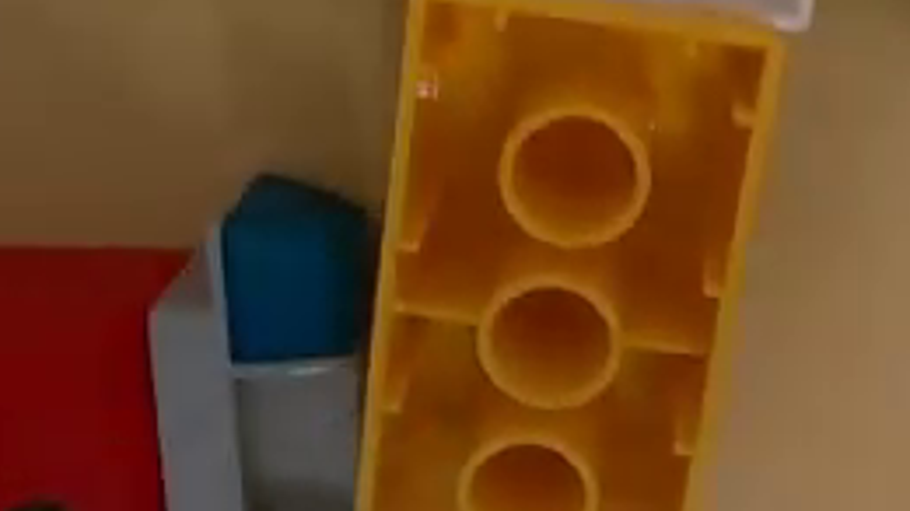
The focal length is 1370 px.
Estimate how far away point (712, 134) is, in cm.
12.5
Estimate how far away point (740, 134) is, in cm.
12.1
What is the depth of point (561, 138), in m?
0.127
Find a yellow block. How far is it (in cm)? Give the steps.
Position in the image: (579, 134)
Edge pixels: (380, 297), (727, 340)
Size in the image = sqrt((727 - 380)**2 + (340 - 297)**2) = 350 px
Actual size ~ 3.2 cm
Depth = focal length * actual size / size in the image = 1370 * 3.2 / 350 = 12.5 cm
